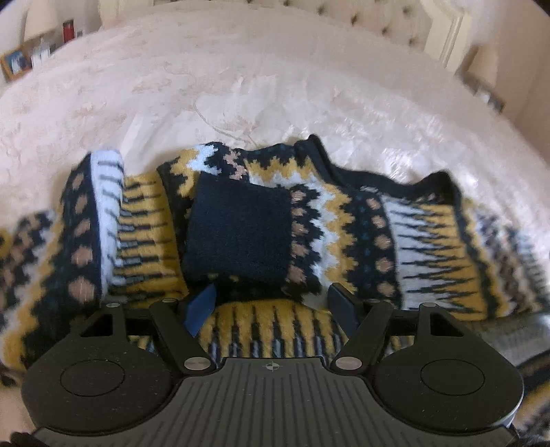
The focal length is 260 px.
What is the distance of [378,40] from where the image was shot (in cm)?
70.3

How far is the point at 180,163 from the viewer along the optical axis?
165mm

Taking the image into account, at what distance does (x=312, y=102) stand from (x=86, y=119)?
28.1cm

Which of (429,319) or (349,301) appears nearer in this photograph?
(429,319)

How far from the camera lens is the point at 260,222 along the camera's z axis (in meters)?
0.15

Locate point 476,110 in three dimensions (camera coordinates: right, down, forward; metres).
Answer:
(0.658, -0.394, 0.569)

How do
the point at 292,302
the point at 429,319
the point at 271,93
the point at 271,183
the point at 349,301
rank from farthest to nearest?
the point at 271,93
the point at 271,183
the point at 292,302
the point at 349,301
the point at 429,319

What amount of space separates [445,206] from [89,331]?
27.4cm

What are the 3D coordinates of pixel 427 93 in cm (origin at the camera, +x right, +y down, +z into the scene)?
(39.2, -35.5, 50.3)

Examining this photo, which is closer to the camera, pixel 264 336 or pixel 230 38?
pixel 264 336

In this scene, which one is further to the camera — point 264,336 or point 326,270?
point 326,270

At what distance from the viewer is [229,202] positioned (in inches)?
6.16

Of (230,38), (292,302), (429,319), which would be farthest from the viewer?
(230,38)

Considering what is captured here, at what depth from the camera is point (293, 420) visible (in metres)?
0.04

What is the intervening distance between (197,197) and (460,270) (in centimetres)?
20.3

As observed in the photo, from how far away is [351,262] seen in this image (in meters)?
0.15

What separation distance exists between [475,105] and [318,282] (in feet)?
3.04

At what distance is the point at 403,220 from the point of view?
0.18 metres

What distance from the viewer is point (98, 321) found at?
0.07m

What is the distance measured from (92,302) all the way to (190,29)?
0.71 meters

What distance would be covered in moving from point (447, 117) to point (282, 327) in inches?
22.71

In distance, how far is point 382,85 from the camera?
17.45 inches

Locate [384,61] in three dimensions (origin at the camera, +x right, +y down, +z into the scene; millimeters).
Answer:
(314, -485, 567)
